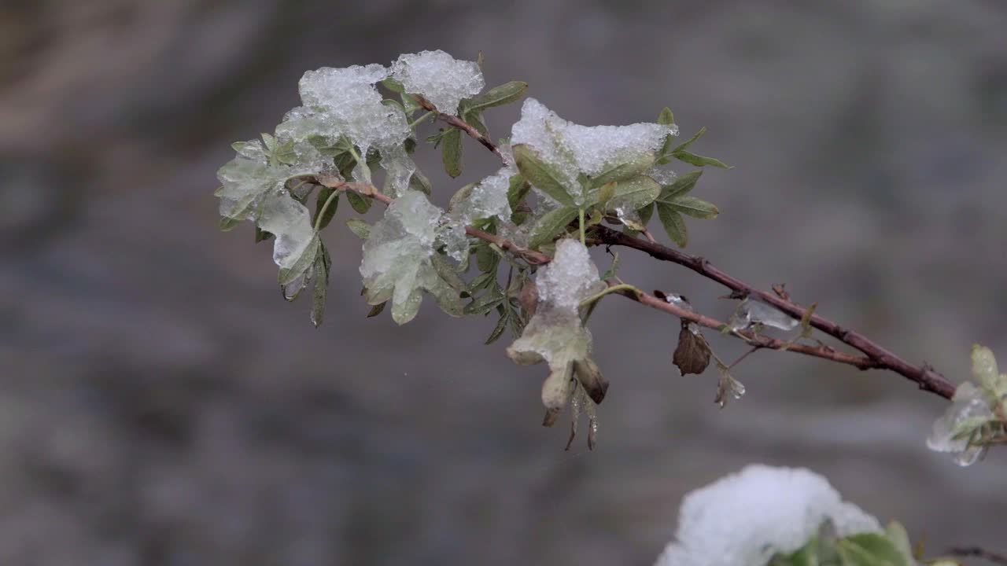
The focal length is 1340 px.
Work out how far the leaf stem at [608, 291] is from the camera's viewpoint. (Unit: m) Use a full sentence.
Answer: The picture puts the leaf stem at [608, 291] at a depth of 0.248 m.
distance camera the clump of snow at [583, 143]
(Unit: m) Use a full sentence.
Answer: The depth at the clump of snow at [583, 143] is 0.264 m.
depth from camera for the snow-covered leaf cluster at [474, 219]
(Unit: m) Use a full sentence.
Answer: The camera is separated from the snow-covered leaf cluster at [474, 219] by 0.271 m.
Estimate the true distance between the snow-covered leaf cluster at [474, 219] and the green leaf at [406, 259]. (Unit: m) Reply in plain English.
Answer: Straight-line distance, the snow-covered leaf cluster at [474, 219] to the green leaf at [406, 259]: 0.016 m.
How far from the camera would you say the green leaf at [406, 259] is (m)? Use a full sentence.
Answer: Relative to the camera, the green leaf at [406, 259] sits at a depth of 0.269 m.
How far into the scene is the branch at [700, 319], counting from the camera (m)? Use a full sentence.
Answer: From the lens, the branch at [700, 319] is about 0.251 m away.
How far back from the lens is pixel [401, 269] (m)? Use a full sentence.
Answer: The camera is separated from pixel [401, 269] by 0.269 m.
